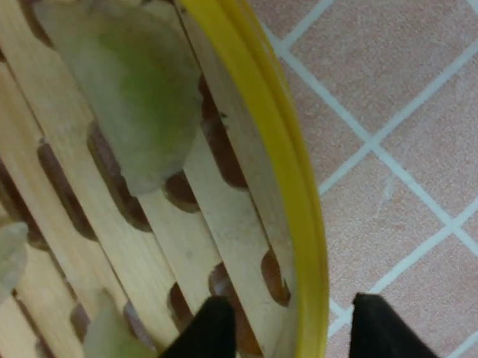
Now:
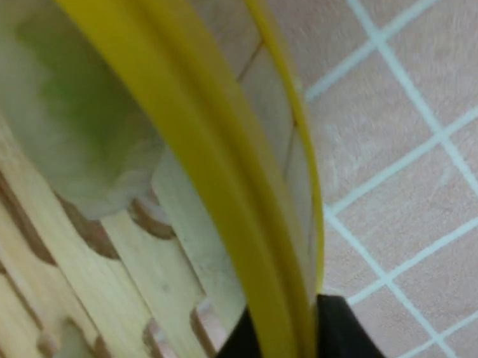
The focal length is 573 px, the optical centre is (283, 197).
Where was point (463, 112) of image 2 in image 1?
[390, 114]
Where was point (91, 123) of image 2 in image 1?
moved
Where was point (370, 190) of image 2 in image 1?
hidden
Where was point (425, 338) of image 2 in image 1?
out of view
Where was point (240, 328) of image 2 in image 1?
on the gripper
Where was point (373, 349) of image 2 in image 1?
on the gripper
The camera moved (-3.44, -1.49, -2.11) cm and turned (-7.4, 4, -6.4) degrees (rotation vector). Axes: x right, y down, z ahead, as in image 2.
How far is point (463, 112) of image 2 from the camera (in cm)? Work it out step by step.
Same point in image 1: (390, 114)
Lens distortion: small
With the camera's turn undone = (390, 114) rotated by (7.4, -4, 6.4) degrees = (364, 49)
Parallax in x = 364 - 463 = -99 px
Pixels from centre = 364 - 283 = 81 px
Depth = (focal length * move right - pixels from centre * move ahead) / parallax = (573 * (-3.44) - 81 * (-2.11)) / (-99) = (-1971.12 - (-170.91)) / (-99) = -1800.21 / (-99) = 18.2 cm
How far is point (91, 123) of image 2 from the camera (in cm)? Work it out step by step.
Same point in image 1: it moved, so can't triangulate
Estimated depth ≈ 10.0 cm
